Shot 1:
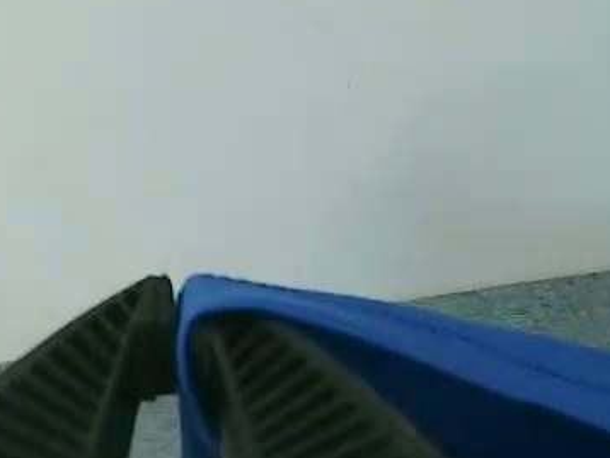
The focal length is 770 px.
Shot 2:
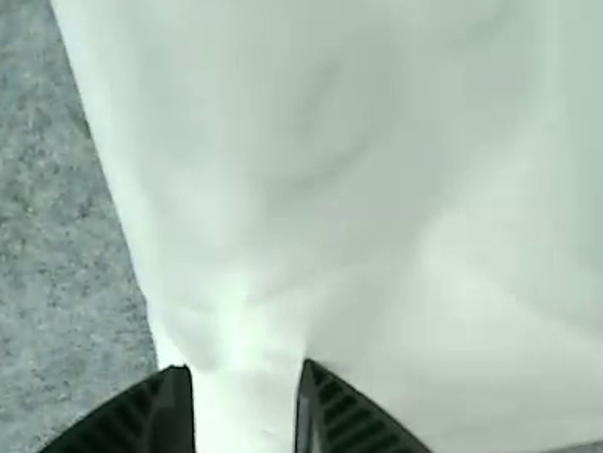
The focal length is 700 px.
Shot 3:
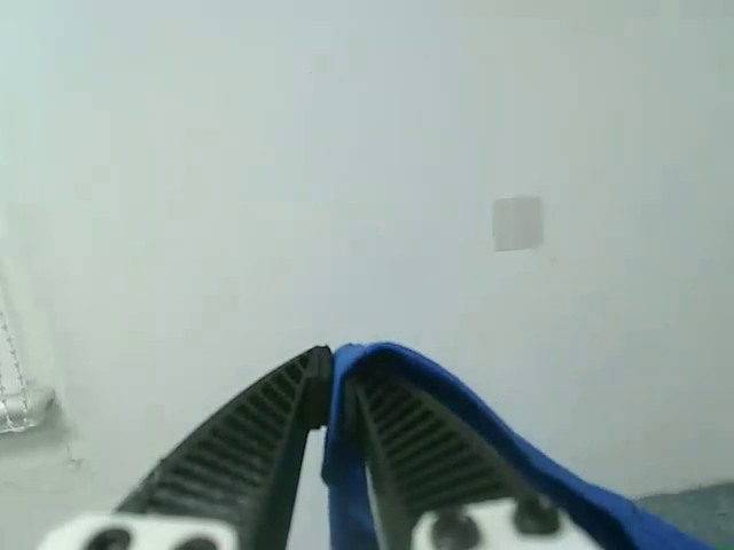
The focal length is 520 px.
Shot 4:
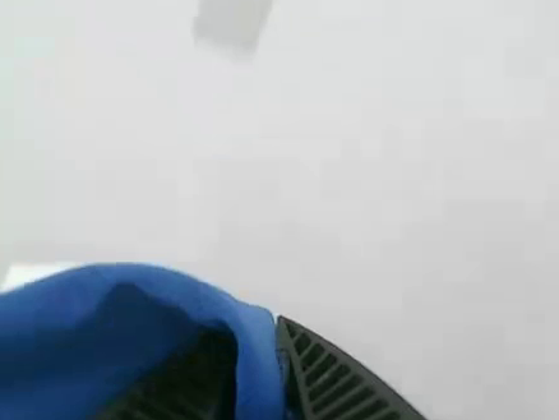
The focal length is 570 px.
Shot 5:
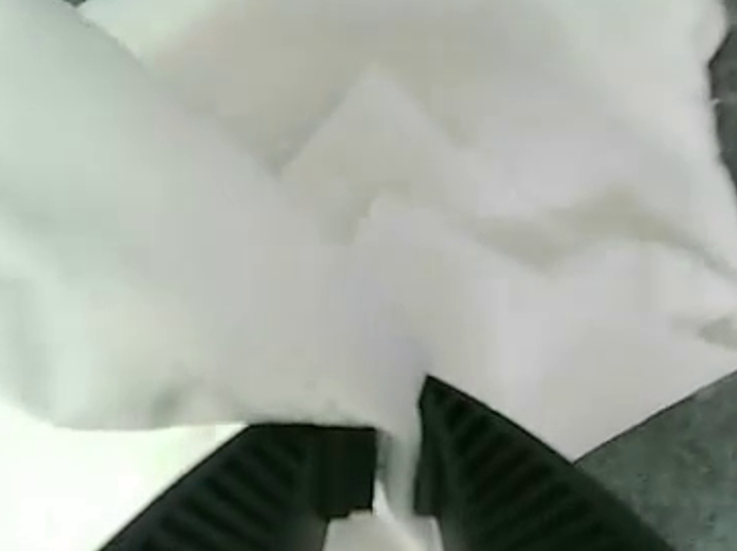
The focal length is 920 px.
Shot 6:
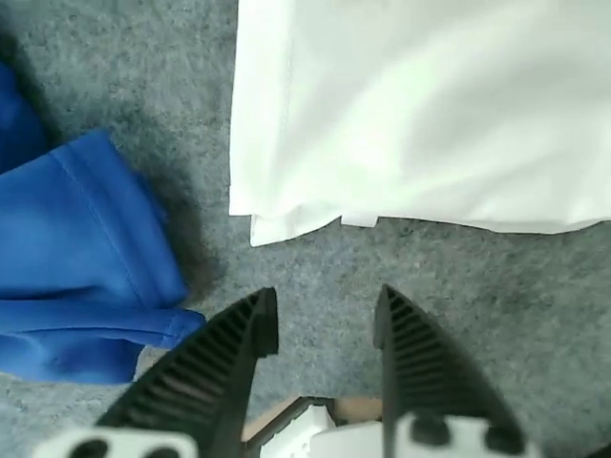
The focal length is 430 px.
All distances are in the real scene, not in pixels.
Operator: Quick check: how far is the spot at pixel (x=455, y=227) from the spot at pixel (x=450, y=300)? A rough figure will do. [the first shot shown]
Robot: 6 cm
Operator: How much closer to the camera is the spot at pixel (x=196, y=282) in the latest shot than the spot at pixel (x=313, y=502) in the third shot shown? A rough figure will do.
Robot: 42 cm
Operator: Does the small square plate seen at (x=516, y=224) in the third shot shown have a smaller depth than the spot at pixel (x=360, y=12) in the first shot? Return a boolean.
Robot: false
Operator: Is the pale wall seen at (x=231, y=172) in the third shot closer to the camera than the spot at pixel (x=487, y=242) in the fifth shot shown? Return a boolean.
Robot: false
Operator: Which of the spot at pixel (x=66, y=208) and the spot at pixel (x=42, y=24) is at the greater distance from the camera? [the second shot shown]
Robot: the spot at pixel (x=66, y=208)
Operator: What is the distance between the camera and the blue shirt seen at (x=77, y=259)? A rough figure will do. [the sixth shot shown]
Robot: 15 cm
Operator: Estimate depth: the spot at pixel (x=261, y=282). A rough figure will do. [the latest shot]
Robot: 20 cm
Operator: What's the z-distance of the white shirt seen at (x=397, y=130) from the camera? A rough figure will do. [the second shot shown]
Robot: 13 cm
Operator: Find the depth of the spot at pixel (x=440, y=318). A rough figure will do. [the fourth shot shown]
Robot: 63 cm
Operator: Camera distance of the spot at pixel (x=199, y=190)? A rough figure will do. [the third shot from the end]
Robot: 56 cm
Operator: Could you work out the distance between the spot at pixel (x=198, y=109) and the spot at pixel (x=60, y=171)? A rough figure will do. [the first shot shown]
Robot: 10 cm
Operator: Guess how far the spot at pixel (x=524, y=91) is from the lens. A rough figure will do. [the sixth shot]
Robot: 15 cm
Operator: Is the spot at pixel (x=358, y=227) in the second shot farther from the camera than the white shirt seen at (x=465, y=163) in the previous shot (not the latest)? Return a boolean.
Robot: false
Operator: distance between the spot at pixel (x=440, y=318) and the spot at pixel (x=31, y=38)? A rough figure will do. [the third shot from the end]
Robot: 48 cm
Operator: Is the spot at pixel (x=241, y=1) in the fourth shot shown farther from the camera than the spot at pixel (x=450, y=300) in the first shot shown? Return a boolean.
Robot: false
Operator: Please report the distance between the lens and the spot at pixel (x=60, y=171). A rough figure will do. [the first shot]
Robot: 49 cm
